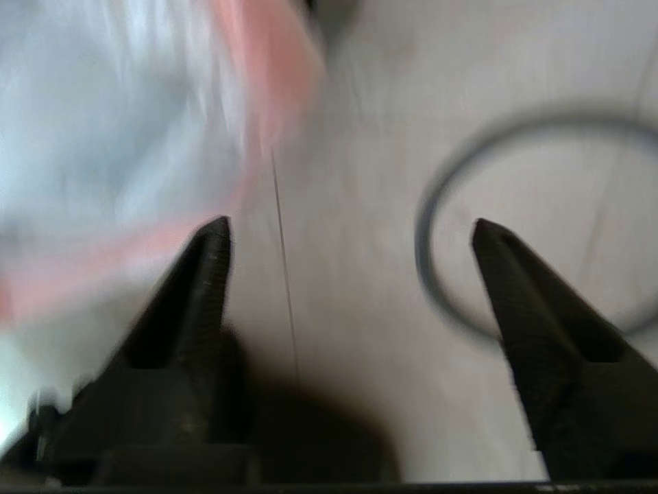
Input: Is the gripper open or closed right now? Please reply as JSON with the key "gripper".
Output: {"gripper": "open"}
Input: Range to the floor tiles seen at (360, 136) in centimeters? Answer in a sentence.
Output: The floor tiles seen at (360, 136) are at a depth of 37.3 centimeters.
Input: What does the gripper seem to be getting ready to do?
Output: Possibly pick something up off the floor
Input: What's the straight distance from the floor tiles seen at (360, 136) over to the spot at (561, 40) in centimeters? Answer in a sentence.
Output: Measured in 3D, the distance from the floor tiles seen at (360, 136) to the spot at (561, 40) is 15.9 centimeters.
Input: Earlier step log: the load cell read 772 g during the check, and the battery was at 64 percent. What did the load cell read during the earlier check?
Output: The load cell read 772 g during the check.
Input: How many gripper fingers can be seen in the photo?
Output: Two fingers
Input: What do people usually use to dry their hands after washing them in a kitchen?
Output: A towel
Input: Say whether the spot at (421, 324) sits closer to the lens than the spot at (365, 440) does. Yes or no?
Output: yes
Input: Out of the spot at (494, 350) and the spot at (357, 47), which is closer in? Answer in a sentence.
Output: The spot at (494, 350) and the spot at (357, 47) differ in depth, and the closer of them is the spot at (357, 47).
